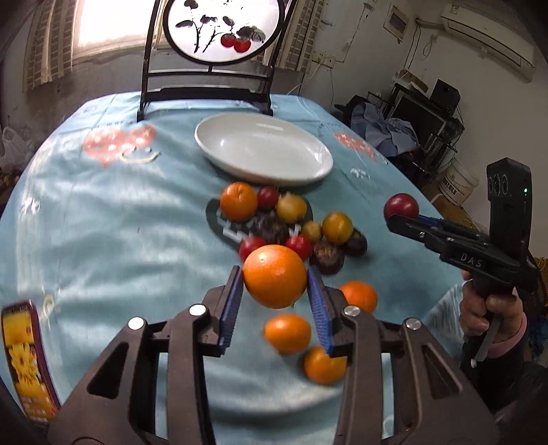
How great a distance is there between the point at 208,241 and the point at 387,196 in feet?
1.129

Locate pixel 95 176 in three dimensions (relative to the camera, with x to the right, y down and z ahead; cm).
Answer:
(-27.0, -6.1, 22.7)

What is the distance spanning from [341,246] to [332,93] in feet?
4.602

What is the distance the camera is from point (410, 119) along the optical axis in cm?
119.9

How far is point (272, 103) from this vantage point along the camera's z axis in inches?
25.78

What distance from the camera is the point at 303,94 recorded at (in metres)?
1.201

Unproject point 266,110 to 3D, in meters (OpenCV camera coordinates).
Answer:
(-0.020, -0.299, 0.535)

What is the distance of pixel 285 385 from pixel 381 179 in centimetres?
44.0

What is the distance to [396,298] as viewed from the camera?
0.229 metres

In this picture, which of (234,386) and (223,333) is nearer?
(223,333)

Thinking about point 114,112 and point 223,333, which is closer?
point 223,333

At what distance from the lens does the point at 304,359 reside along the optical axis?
0.520 feet

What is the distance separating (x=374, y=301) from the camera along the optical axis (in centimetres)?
18.8

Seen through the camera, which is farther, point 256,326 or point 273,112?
point 273,112

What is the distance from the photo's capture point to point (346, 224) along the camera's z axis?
9.27 inches

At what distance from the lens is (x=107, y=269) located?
16.0 cm

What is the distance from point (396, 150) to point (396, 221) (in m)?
1.028

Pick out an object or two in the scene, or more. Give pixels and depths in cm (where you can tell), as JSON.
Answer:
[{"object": "blue tablecloth", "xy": [103, 223], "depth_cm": 19.0}, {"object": "plum", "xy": [401, 206], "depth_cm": 18.0}, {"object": "empty white plate", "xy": [264, 149], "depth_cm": 39.0}, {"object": "phone", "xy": [24, 359]}]
